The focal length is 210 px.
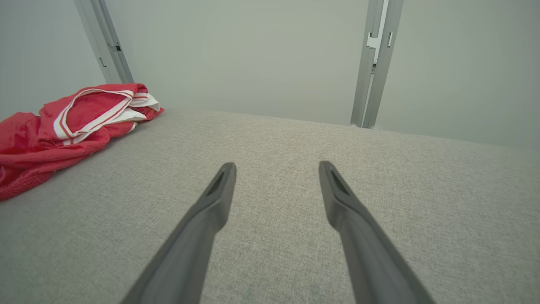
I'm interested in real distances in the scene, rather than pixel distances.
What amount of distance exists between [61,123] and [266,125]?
33.8 centimetres

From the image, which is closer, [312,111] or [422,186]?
[422,186]

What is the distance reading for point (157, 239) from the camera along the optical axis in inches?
7.74

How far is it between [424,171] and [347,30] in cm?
45.5

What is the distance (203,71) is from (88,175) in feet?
1.964

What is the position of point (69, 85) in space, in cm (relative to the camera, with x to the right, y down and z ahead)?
(-70.2, -23.1, 70.0)

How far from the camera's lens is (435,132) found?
0.585m

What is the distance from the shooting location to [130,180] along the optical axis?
273mm

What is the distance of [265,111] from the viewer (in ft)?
2.526

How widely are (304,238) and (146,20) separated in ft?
3.104

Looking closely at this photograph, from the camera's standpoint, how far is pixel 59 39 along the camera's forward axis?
0.651m

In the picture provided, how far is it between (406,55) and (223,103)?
61.8 cm

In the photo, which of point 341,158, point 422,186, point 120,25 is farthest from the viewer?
point 120,25

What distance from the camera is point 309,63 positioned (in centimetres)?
62.8

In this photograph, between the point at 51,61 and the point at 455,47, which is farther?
the point at 51,61

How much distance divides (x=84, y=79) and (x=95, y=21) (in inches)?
8.96

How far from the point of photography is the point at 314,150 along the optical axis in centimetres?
30.3

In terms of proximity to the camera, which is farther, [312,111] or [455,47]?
[312,111]

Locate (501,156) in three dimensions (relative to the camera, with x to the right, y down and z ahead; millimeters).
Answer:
(331, 8, 283)

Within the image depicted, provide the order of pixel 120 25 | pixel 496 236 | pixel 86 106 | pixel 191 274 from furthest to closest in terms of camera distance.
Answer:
pixel 120 25, pixel 86 106, pixel 496 236, pixel 191 274

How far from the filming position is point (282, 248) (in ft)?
0.591

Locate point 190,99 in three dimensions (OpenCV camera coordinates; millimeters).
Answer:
(-336, -220, 878)

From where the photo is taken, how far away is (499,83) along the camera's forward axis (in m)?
0.470
